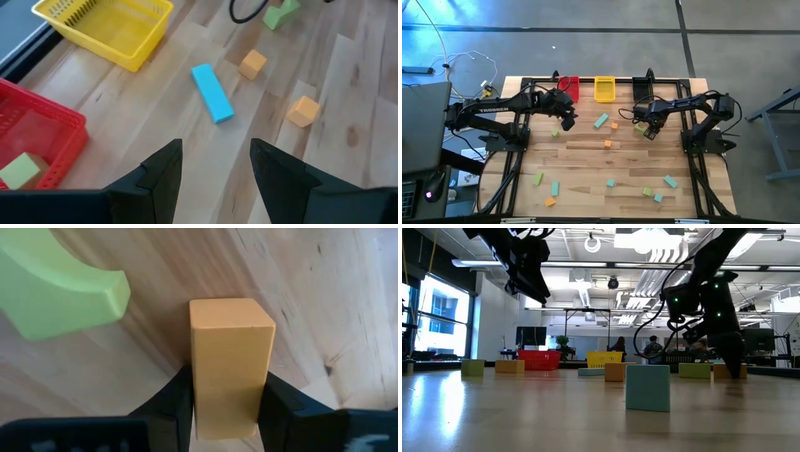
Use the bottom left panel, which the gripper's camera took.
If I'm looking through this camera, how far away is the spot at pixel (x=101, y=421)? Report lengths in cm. The depth is 3.5 cm.
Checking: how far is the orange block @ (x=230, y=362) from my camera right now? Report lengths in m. Close to 0.075 m.
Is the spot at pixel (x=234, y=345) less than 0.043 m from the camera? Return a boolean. false
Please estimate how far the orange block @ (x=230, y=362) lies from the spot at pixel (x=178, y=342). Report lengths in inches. Roughly 1.4 in.
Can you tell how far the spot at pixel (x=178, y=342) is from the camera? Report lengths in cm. Estimated at 10.3 cm.
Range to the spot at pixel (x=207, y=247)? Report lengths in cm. 8.4 cm.
